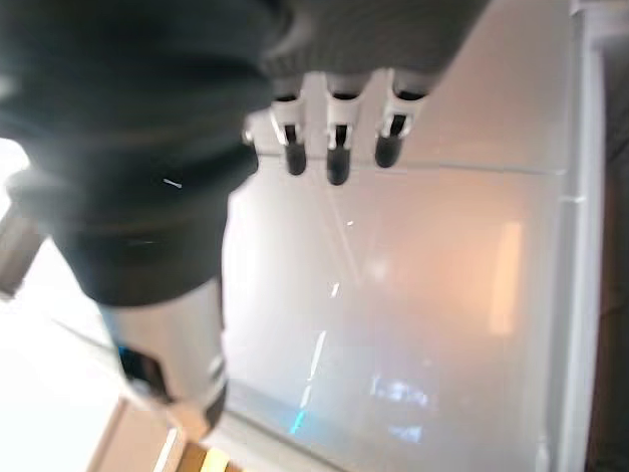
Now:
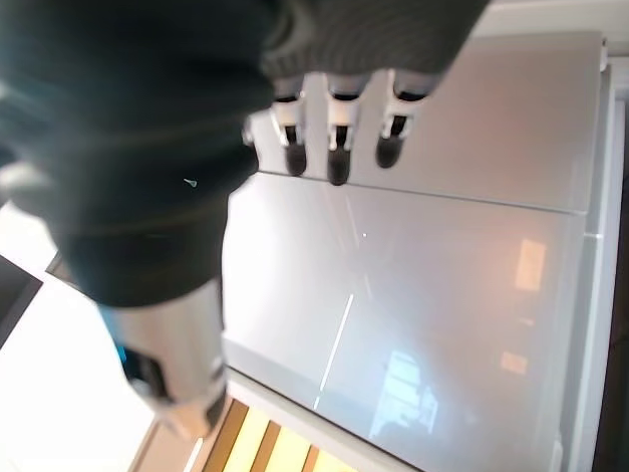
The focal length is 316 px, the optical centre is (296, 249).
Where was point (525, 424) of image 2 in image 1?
[504, 423]
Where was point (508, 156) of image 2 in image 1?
[474, 114]
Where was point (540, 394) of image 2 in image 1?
[520, 386]
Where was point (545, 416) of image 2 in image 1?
[527, 413]
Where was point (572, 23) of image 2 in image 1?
out of view
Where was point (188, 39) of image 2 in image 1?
on the gripper
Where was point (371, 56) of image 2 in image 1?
on the gripper
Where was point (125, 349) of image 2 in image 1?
on the gripper
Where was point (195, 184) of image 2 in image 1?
on the gripper
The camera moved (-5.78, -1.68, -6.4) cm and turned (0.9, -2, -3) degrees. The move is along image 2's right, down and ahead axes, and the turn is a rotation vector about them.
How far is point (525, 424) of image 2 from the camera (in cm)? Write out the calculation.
In image 1: (504, 423)
Lens distortion: small
Without the rotation = (504, 423) rotated by (-0.9, 2, 3) degrees = (512, 445)
Shift in y = 445 − 424 = 21 px
Pixels from centre = 445 − 249 = 196 px
Depth = (focal length × move down − pixels from centre × move ahead) ÷ shift = (316 × (-1.68) − 196 × (-6.4)) ÷ 21 = (-530.88 − (-1254.4)) ÷ 21 = 723.52 ÷ 21 = 34.5 cm
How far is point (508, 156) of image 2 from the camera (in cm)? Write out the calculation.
In image 1: (474, 114)
Lens distortion: small
Without the rotation = (474, 114) rotated by (-0.9, 2, 3) degrees = (494, 127)
Shift in y = 127 − 156 = -29 px
Pixels from centre = 127 − 249 = -122 px
Depth = (focal length × move down − pixels from centre × move ahead) ÷ shift = (316 × (-1.68) − (-122) × (-6.4)) ÷ (-29) = (-530.88 − 780.8) ÷ (-29) = -1311.68 ÷ (-29) = 45.2 cm
